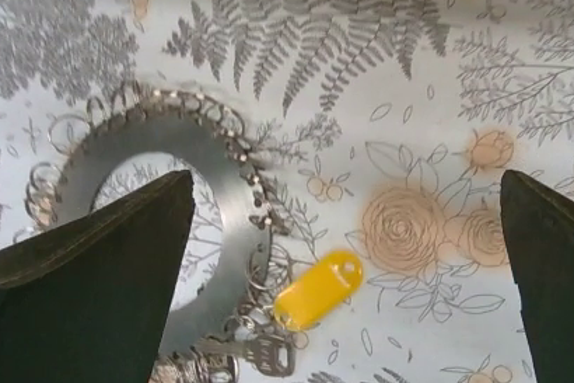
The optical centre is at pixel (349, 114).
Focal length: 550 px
Express the location of the yellow tag relative to the camera as a 3D vector in cm, with the axes being x right, y up, z backward. -> (-1.5, -8.6, -26.9)
